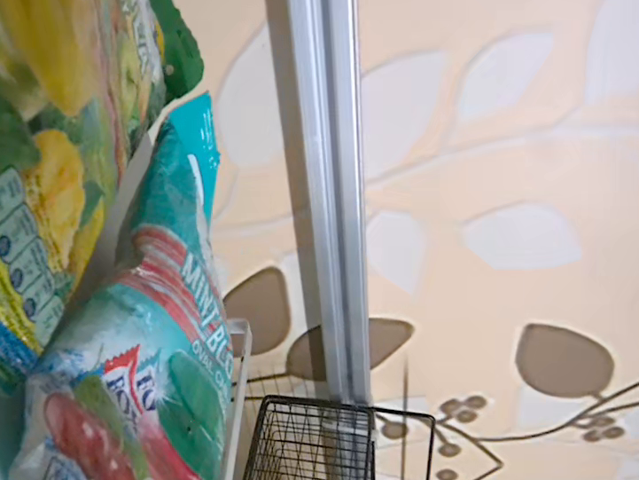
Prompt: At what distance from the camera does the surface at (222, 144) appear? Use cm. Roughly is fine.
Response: 36 cm.

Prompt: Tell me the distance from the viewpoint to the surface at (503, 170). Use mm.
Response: 371 mm.

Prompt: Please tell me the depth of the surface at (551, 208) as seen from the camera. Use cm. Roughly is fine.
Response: 38 cm.

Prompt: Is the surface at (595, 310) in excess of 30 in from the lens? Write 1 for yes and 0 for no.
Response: 0

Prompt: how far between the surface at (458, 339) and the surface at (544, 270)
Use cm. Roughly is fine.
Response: 8 cm.

